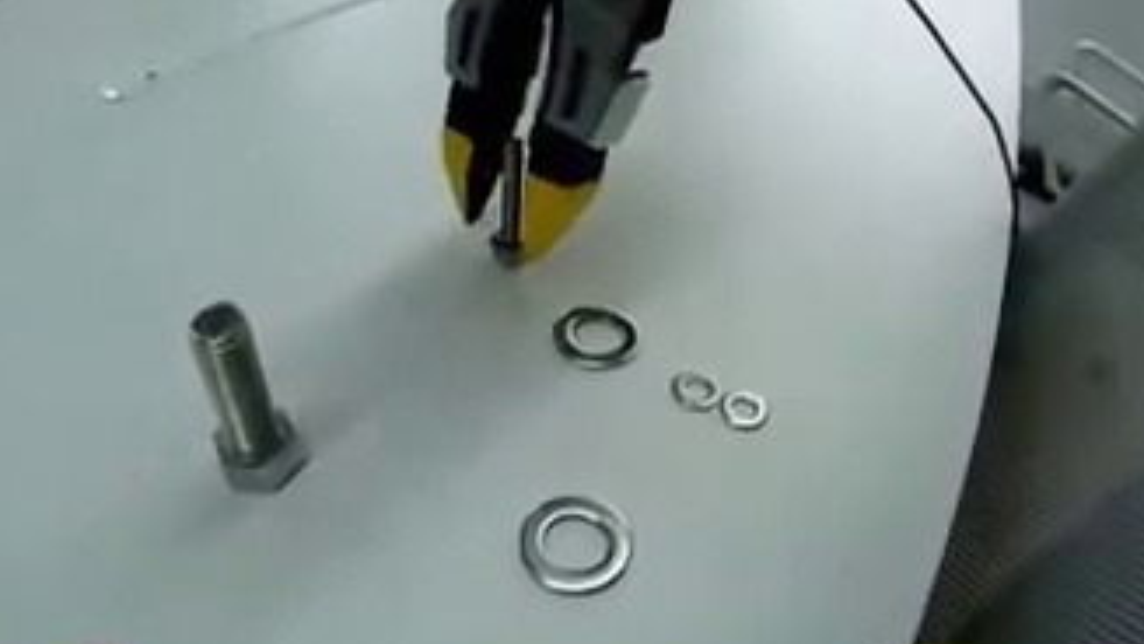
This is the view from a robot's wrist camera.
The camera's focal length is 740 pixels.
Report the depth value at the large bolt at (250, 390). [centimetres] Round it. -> 22 cm or so.
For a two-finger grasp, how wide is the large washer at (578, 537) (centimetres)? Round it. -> 4 cm wide.
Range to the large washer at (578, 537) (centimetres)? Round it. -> Approximately 24 cm.
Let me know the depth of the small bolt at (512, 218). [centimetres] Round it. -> It's 33 cm away.
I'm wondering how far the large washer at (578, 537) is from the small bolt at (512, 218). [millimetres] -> I get 152 mm.
